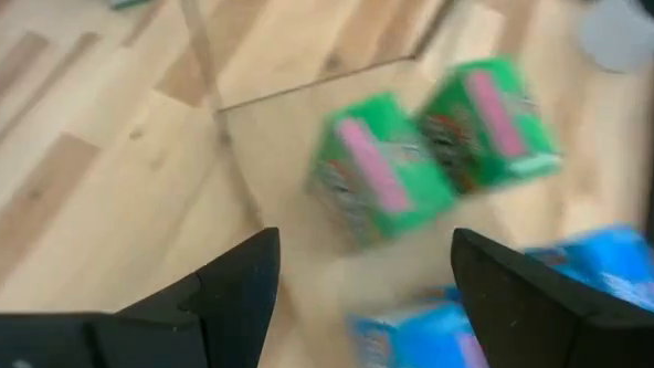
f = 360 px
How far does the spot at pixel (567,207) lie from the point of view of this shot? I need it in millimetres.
The camera is 385 mm from the spot at pixel (567,207).
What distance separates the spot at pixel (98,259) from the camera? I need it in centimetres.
Around 29.4 cm.
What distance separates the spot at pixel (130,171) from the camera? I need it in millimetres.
The spot at pixel (130,171) sits about 320 mm away.
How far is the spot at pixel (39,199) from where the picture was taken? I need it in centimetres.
I'd say 30.0 cm.
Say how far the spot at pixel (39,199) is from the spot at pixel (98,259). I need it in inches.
Around 2.9 in.
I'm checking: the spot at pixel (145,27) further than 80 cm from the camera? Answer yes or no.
no
